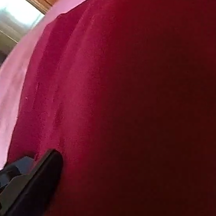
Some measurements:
- How distant is the surface at x=32, y=15 from the surface at x=44, y=185?
(A) 64.0 inches
(B) 129.9 inches
- B
- How distant is the surface at x=5, y=119 from the surface at x=51, y=170?
(A) 1.7 inches
(B) 15.7 inches
(C) 3.6 inches
(D) 7.5 inches
- B
- How distant is the surface at x=207, y=122 from the surface at x=9, y=82?
(A) 10.4 inches
(B) 20.7 inches
- B
- Looking at this photo, what's the depth of the surface at x=207, y=122?
(A) 1.6 inches
(B) 3.5 inches
- B
